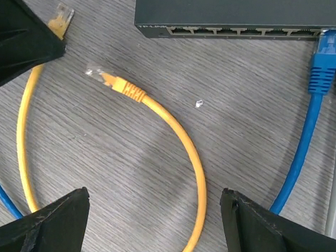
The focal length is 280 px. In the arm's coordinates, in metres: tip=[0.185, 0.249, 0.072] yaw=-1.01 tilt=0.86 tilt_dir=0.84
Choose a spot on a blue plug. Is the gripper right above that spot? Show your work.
Blue plug: at (321, 65)
Where the gripper would land: (179, 184)
Error right in the picture ≈ 0.085 m
Error up in the picture ≈ 0.074 m
Picture right, in the arm's axes = (cos(yaw), sin(yaw)) = (cos(-1.01), sin(-1.01)) = (0.532, -0.847)
Picture up, in the arm's axes = (-sin(yaw), cos(yaw)) = (0.847, 0.532)
Move = error right · picture right + error up · picture up = 0.085 · (0.532, -0.847) + 0.074 · (0.847, 0.532) = (0.108, -0.033) m
Goal = tip + move = (0.185, 0.249) + (0.108, -0.033) = (0.293, 0.216) m
Length of the move = √(0.108² + (-0.033)²) = 0.113 m
Lined up (within 0.02 m)? 0.113 ≥ 0.02, so no
